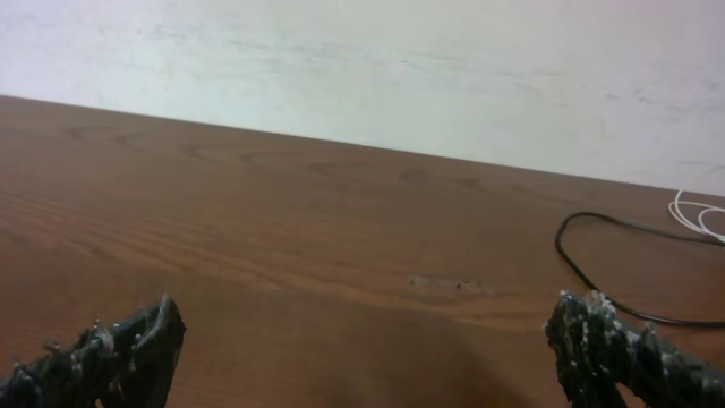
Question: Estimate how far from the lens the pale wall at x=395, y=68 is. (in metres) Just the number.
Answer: 0.557

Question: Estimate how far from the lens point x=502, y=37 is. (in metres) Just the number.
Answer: 0.515

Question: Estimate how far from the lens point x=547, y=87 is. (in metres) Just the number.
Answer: 0.538

